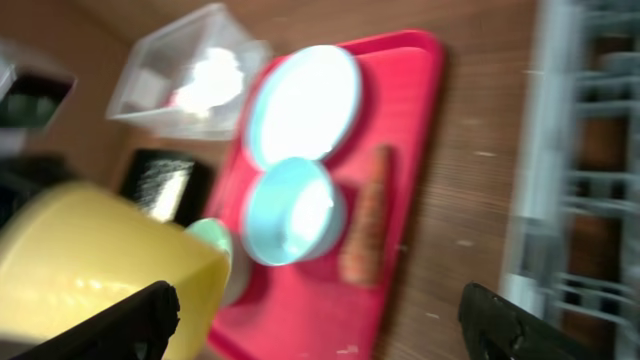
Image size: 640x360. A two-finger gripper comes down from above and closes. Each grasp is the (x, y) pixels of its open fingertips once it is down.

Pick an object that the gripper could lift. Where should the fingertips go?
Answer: [[311, 153], [314, 189]]

